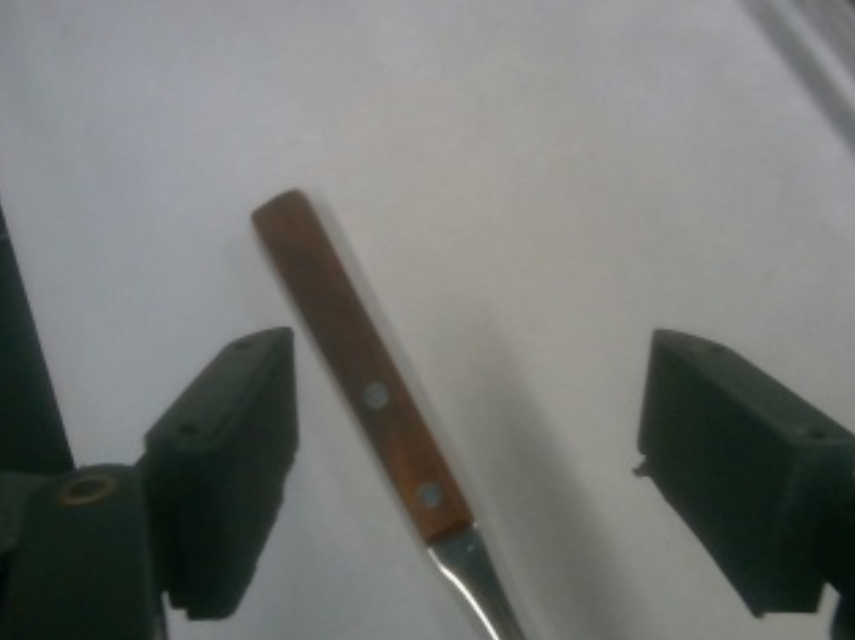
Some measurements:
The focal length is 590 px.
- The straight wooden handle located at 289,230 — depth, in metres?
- 0.156 metres.
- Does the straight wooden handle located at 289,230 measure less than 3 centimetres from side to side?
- Yes.
